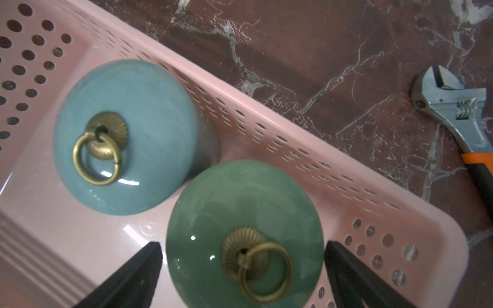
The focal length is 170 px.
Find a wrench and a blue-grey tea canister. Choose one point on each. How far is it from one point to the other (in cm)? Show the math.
Wrench: at (445, 87), depth ≈ 16.3 cm
Blue-grey tea canister: at (136, 139), depth ≈ 8.4 cm
Offset in the image plane ≈ 24.9 cm
Depth offset = 16.3 - 8.4 = 7.9 cm
Total distance = √(offset in the image plane² + depth offset²) = √(24.9² + 7.9²) = 26.1 cm
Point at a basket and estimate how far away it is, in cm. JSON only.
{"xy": [60, 37], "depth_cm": 16.5}
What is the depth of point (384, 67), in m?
0.177
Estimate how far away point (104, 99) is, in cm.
8.7
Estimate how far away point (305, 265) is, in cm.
8.0
